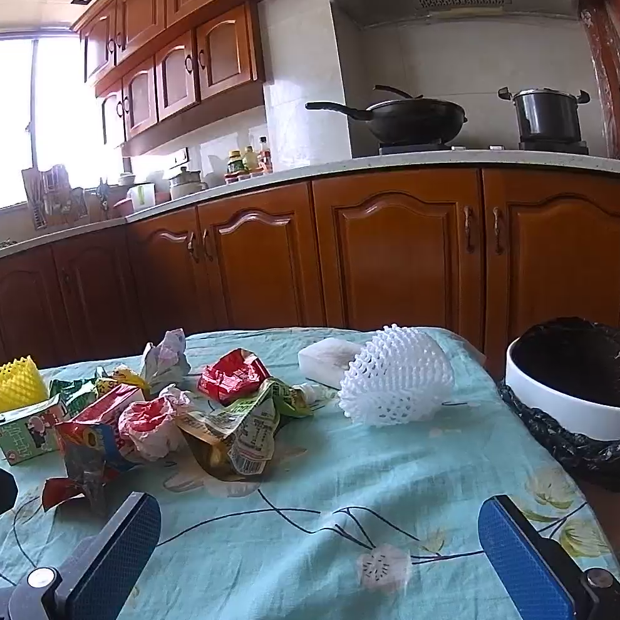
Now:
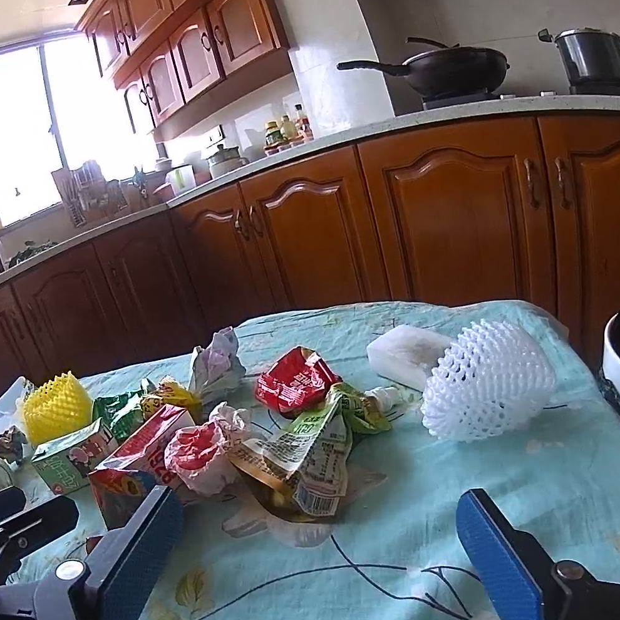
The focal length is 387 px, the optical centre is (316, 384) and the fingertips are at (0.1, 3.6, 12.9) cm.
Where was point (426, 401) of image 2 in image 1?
[343, 387]
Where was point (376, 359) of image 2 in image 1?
[305, 364]
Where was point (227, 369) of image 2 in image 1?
[175, 364]
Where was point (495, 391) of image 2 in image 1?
[400, 381]
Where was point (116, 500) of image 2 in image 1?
[74, 452]
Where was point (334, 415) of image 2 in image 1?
[266, 398]
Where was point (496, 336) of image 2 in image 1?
[403, 337]
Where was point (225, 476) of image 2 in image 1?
[170, 442]
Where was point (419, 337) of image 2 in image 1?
[344, 347]
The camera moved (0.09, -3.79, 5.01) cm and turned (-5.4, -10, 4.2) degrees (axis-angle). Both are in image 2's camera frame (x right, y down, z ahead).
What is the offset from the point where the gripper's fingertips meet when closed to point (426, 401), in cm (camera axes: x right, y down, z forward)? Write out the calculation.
Same point in image 1: (343, 387)
Lens distortion: small
Without the rotation = (343, 387) rotated by (5.4, 10, -4.2) degrees = (411, 345)
Parallax in y = 345 − 401 = -56 px
Pixels from centre = 345 − 384 = -39 px
Depth = (focal length × move down − pixels from centre × move ahead) ÷ parallax = (387 × (-3.79) − (-39) × 5.01) ÷ (-56) = (-1466.73 − (-195.39)) ÷ (-56) = -1271.34 ÷ (-56) = 22.7 cm
Right of the camera ≈ 6.6 cm
Down from the camera ≈ 1.0 cm
Offset = (right, down, depth) − fingertips = (6.6, 1.0, 22.7) − (0.1, 3.6, 12.9) = (6.5, -2.6, 9.8) cm
Between the fingers? no
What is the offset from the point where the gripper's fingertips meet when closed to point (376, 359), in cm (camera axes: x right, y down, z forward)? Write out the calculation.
Same point in image 1: (305, 364)
Lens distortion: small
Without the rotation = (305, 364) rotated by (5.4, 10, -4.2) degrees = (370, 325)
Parallax in y = 325 − 359 = -34 px
Pixels from centre = 325 − 384 = -59 px
Depth = (focal length × move down − pixels from centre × move ahead) ÷ parallax = (387 × (-3.79) − (-59) × 5.01) ÷ (-34) = (-1466.73 − (-295.59)) ÷ (-34) = -1171.14 ÷ (-34) = 34.4 cm
Right of the camera = (x − centre x) × depth ÷ focal length = (376 − 316) × 34.4 ÷ 387 = 5.3 cm
Down from the camera = (y − centre y) × depth ÷ focal length = (359 − 384) × 34.4 ÷ 387 = -2.2 cm
Offset = (right, down, depth) − fingertips = (5.3, -2.2, 34.4) − (0.1, 3.6, 12.9) = (5.2, -5.8, 21.5) cm
Between the fingers? no
